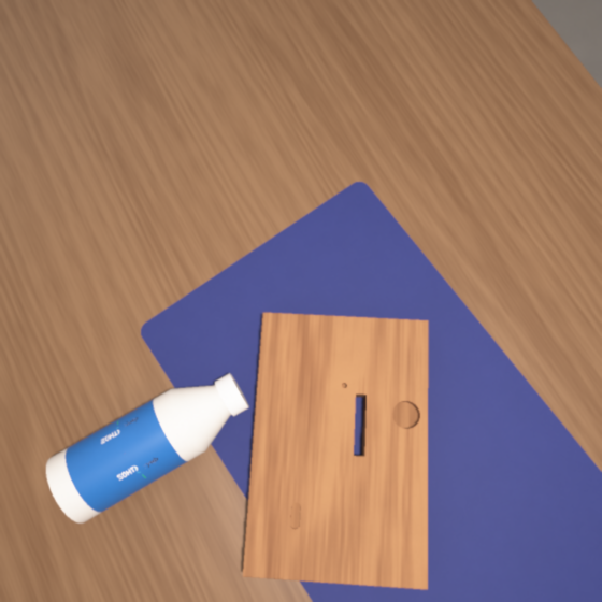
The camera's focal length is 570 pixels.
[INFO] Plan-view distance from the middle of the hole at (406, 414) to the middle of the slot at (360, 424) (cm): 3.6
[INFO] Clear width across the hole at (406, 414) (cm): 2.1
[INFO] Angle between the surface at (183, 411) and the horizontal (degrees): 26
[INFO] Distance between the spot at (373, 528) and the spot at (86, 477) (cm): 20.5
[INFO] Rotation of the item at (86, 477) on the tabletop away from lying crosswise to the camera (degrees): 30
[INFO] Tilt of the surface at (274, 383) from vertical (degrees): 90
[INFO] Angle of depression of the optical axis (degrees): 75
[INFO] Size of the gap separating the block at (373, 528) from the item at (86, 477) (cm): 0.5
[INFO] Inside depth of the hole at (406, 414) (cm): 1.1
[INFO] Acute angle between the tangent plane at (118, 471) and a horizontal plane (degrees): 24
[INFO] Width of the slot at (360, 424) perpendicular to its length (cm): 0.8
